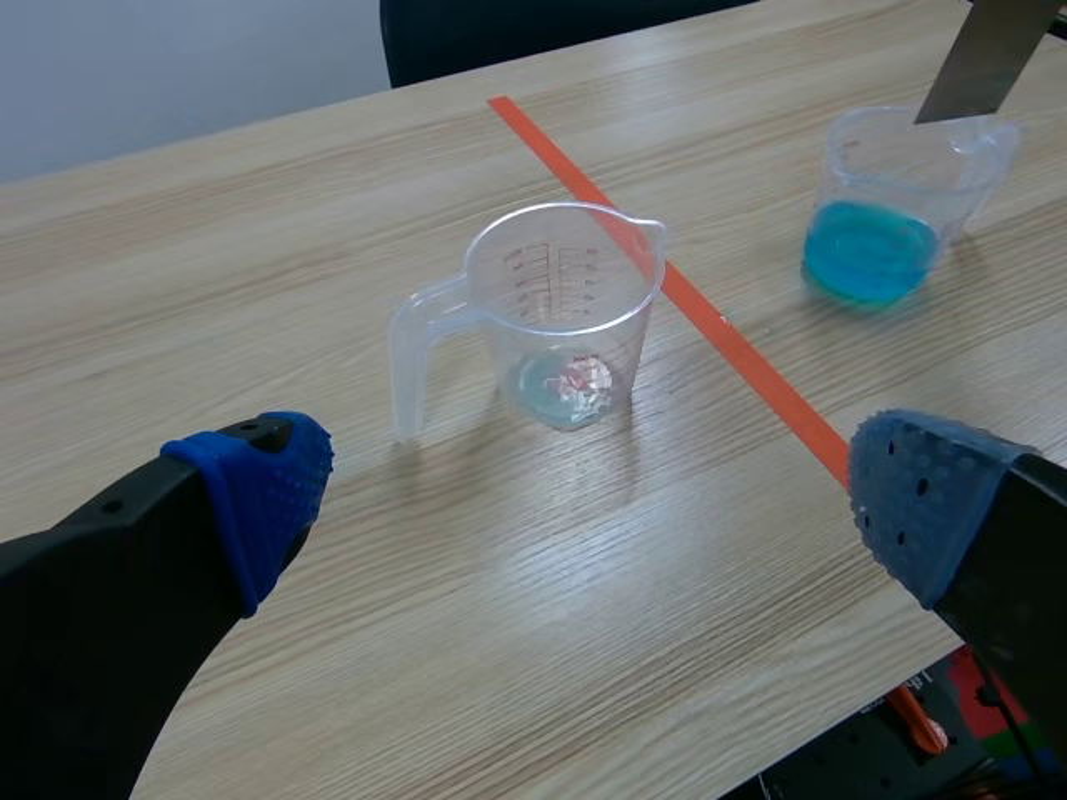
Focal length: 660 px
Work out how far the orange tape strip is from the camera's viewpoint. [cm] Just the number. 36.8
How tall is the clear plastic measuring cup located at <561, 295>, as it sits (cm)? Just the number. 8.8
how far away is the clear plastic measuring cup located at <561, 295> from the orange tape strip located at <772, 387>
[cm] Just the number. 12.9
